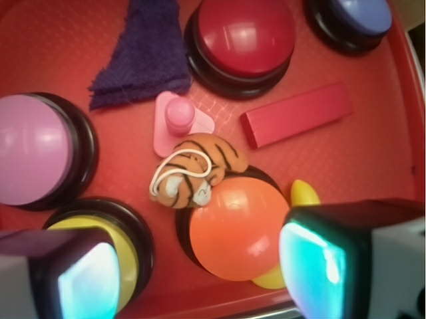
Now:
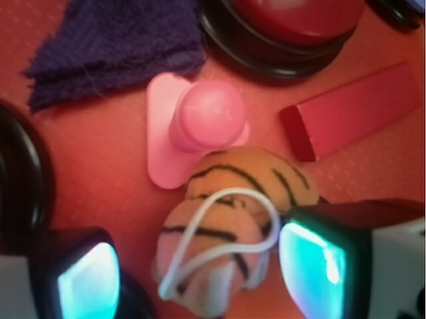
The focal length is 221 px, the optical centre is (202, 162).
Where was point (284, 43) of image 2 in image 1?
[236, 75]
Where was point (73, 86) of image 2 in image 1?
[114, 97]
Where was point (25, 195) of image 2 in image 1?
[84, 155]
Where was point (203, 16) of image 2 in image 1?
[190, 59]
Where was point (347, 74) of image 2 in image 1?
[292, 92]
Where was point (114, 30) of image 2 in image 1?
[138, 67]
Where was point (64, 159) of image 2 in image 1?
[105, 139]
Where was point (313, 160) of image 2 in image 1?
[257, 147]
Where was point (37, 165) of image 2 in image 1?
[91, 139]
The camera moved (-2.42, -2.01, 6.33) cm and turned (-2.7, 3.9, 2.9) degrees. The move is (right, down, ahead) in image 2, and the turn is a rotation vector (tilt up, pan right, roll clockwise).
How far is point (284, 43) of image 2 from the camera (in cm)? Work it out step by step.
In image 1: (236, 75)
Lens distortion: too large to triangulate
Depth ≈ 8.9 cm
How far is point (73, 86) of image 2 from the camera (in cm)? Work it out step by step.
In image 1: (114, 97)
Lens distortion: too large to triangulate
Depth ≈ 8.4 cm
